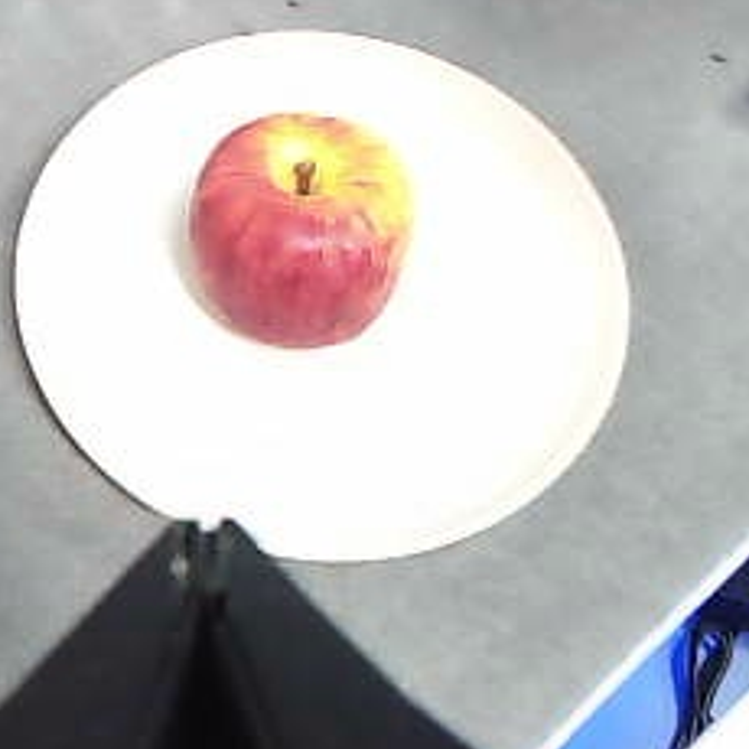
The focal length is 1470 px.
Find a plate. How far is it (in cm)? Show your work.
Location: (392, 444)
Opposite edges: (17, 296), (626, 296)
Size in the image = 626 - 17 = 609 px
Physical size: about 20.5 cm
Distance = focal length * physical size / size in the image = 1470 * 20.5 / 609 = 49.5 cm
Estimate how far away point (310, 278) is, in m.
0.460
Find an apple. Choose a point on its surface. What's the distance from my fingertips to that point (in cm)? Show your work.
Where the fingertips would meet: at (214, 624), depth: about 12.3 cm
Apple: at (297, 219), depth: about 45.7 cm
Forward = object depth - fingertip depth = 45.7 - 12.3 = 33.4 cm
Right of the fingertips: about 2.8 cm
Down from the fingertips: about -4.5 cm
Distance = sqrt(forward^2 + right^2 + down^2) = sqrt(33.4^2 + 2.8^2 + (-4.5)^2) = 33.8 cm
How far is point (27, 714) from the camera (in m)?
0.094
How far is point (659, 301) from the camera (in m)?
0.515
